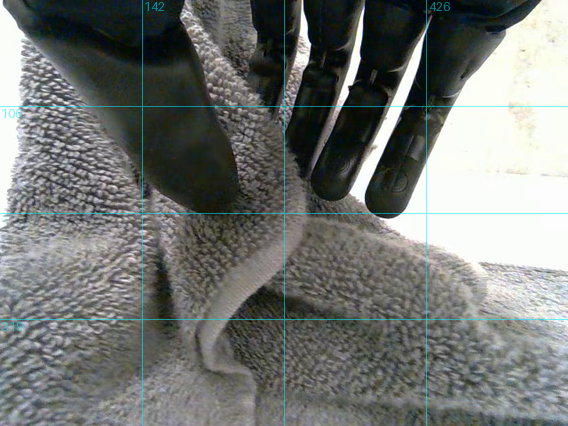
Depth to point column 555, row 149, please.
Around 56 centimeters.
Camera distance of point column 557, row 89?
Around 54 centimeters.
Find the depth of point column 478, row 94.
Around 61 centimeters.
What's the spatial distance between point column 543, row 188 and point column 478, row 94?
Around 21 centimeters.
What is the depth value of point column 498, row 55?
Around 58 centimeters.
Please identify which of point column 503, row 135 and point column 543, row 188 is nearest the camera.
Point column 543, row 188.
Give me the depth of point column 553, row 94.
Around 55 centimeters.
